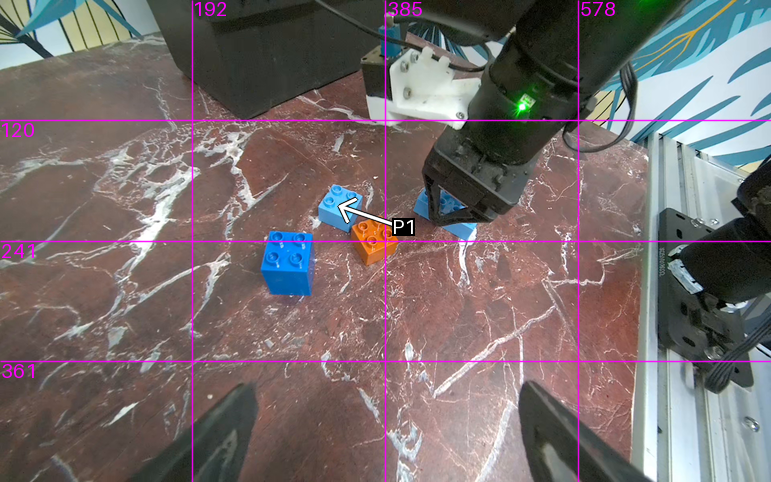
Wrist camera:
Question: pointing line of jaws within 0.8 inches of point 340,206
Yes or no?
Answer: no

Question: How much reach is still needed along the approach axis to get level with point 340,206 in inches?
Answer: Measured along the approach axis, the fingertips are short of point 340,206 by 6.9 inches.

